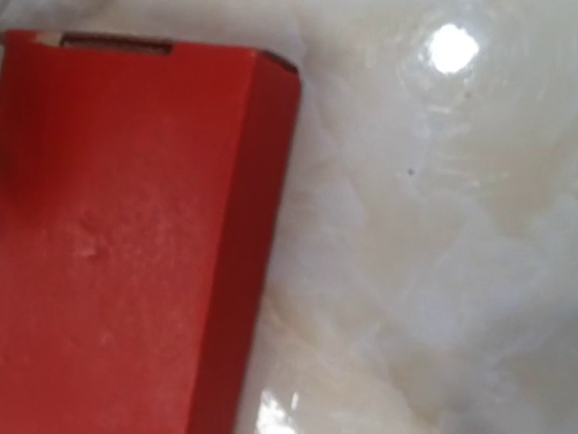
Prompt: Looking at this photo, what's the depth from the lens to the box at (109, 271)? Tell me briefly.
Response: Its depth is about 0.139 m.

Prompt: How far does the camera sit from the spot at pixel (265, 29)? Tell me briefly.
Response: The camera is 0.152 m from the spot at pixel (265, 29).

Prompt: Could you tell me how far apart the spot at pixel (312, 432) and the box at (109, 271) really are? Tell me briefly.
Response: 0.067 m or so.

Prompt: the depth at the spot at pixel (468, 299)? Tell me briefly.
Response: About 0.135 m.

